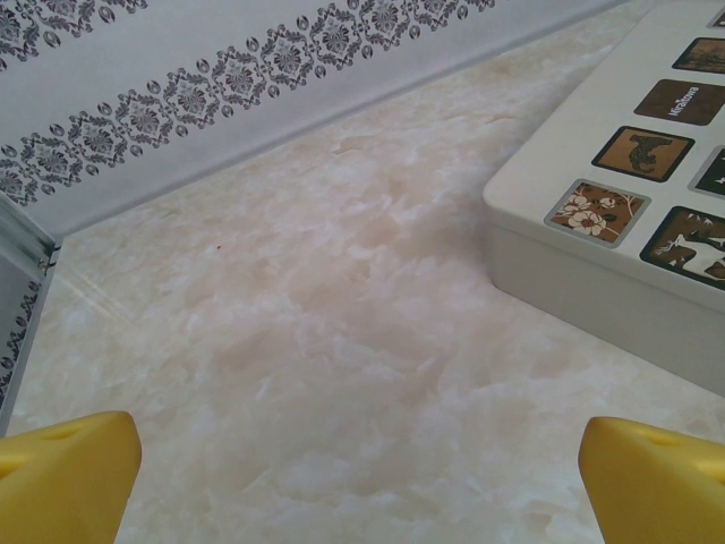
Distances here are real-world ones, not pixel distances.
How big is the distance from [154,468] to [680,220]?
13.76 inches

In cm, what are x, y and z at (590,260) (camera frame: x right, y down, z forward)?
(12.1, -0.8, 22.7)

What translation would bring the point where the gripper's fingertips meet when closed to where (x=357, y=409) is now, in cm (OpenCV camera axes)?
(0.1, 5.3, 19.7)

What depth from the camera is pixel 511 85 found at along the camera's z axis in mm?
469

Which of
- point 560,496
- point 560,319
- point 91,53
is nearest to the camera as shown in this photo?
point 560,496

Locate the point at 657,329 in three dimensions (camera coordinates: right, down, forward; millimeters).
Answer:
(158, 28, 230)

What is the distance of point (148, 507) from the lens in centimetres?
29.0

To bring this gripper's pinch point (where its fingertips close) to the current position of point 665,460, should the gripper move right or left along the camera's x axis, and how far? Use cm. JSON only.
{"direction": "right", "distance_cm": 4.9}

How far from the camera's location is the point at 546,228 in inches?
9.22

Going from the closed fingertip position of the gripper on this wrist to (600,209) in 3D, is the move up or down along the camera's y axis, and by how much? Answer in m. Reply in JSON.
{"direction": "up", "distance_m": 0.069}

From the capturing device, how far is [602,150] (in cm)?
25.5

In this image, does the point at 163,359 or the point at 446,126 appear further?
the point at 446,126

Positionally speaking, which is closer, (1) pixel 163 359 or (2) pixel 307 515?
(2) pixel 307 515

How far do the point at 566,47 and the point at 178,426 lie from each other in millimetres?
536

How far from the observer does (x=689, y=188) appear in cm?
22.2

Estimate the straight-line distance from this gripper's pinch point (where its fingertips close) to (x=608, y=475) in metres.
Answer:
0.049

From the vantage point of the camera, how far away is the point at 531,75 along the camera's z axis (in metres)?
0.470

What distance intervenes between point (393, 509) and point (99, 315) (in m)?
0.336

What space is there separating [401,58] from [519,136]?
20.3 centimetres

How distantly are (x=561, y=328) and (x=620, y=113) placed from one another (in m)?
0.137

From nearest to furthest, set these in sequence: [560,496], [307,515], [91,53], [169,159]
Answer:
[560,496], [307,515], [91,53], [169,159]

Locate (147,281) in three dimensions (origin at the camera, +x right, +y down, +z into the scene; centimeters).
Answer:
(-20.5, 0.6, 43.8)

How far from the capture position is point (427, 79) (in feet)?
1.778

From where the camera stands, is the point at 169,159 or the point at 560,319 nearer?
the point at 560,319

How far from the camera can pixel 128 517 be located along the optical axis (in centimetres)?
28.9

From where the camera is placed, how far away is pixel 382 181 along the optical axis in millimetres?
430
